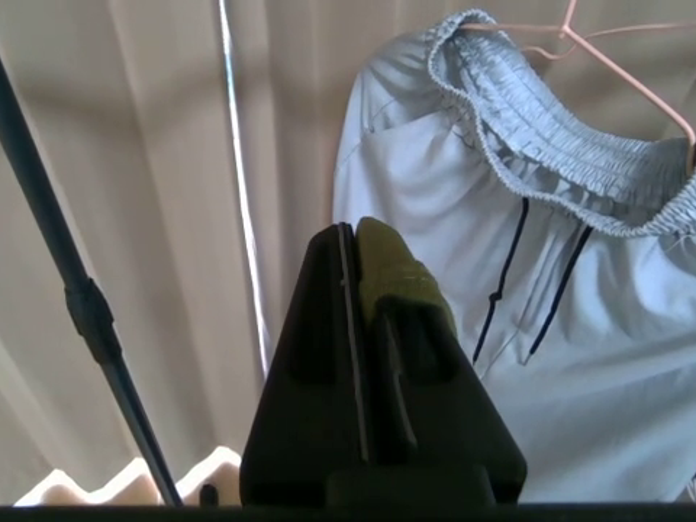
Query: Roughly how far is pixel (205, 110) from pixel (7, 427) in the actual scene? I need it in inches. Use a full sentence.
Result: The actual distance between pixel (205, 110) and pixel (7, 427) is close to 31 in.
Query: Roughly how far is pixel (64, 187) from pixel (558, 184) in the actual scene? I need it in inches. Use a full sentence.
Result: The actual distance between pixel (64, 187) and pixel (558, 184) is close to 22 in.
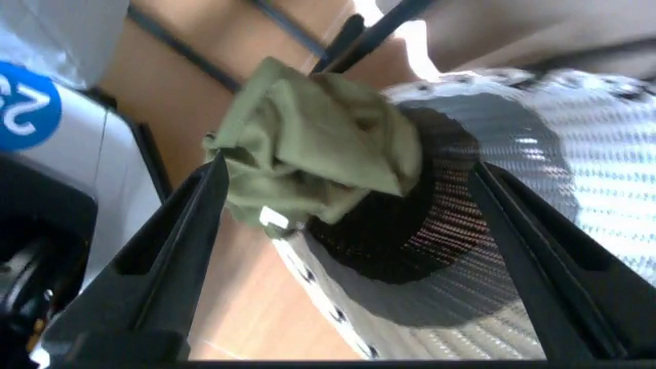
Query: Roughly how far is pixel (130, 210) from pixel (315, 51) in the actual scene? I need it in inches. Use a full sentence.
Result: The actual distance between pixel (130, 210) and pixel (315, 51) is close to 18 in.
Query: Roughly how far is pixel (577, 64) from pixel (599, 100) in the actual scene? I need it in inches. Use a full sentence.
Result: The actual distance between pixel (577, 64) and pixel (599, 100) is close to 3 in.
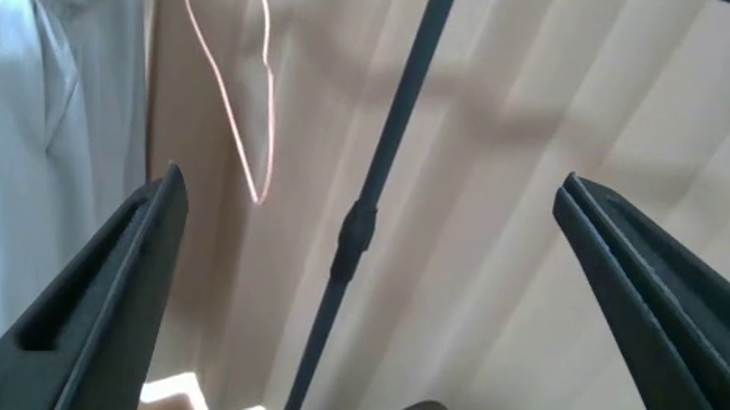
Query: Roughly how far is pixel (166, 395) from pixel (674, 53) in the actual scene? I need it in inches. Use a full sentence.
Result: The actual distance between pixel (166, 395) and pixel (674, 53) is close to 44 in.
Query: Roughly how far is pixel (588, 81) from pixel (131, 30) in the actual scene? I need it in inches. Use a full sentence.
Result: The actual distance between pixel (588, 81) and pixel (131, 30) is close to 22 in.
